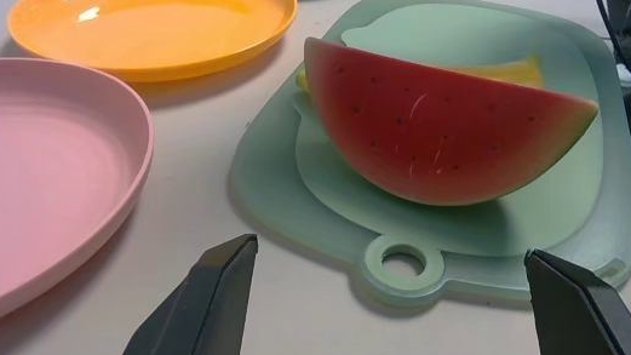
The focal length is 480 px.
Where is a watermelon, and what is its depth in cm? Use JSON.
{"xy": [439, 136], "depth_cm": 21.5}
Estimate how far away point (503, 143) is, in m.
0.204
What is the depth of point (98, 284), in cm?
20.8
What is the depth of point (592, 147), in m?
0.280
